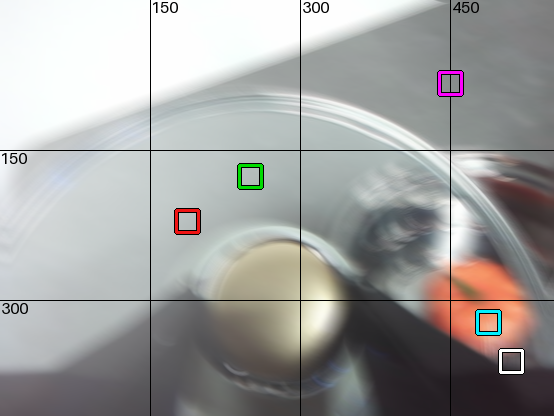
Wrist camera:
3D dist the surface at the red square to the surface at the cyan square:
41 cm
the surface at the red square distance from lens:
61 cm
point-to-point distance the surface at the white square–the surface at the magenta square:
46 cm
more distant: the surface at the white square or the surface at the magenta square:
the surface at the magenta square
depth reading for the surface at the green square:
64 cm
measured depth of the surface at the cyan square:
34 cm
